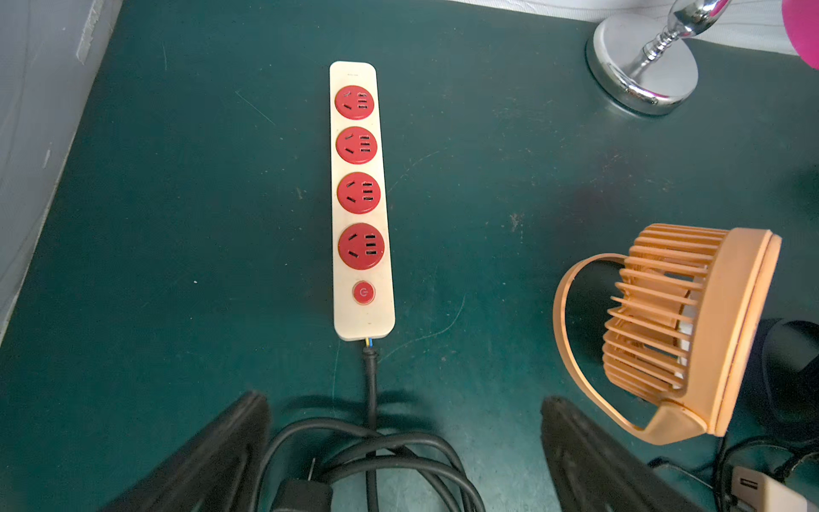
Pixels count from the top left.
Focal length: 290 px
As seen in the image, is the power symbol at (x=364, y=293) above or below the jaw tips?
above

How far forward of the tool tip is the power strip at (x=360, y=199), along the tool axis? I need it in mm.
163

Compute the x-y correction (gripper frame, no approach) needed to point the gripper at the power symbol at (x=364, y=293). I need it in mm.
31 to the left and 38 down

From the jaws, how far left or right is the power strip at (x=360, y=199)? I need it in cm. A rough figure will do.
4 to the left

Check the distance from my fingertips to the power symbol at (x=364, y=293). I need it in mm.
125

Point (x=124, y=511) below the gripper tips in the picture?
yes

